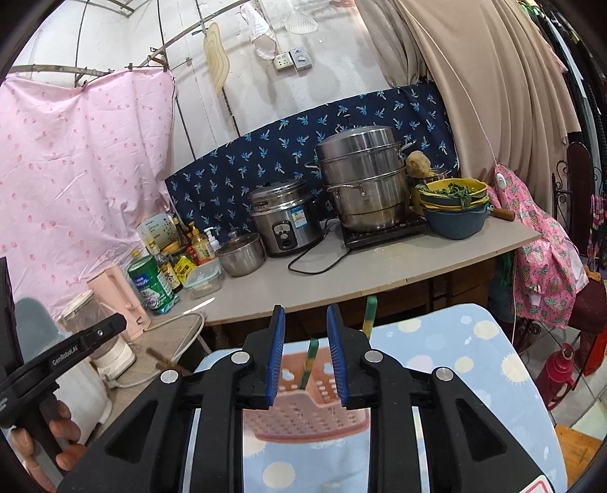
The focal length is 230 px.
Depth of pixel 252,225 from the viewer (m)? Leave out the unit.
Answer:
1.182
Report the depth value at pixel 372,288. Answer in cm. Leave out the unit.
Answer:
54.6
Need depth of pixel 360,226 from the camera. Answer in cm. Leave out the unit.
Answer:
74.7
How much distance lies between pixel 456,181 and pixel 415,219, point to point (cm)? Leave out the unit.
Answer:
22.0
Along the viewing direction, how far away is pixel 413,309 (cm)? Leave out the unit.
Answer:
71.0
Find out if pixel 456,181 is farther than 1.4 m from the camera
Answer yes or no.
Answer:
no
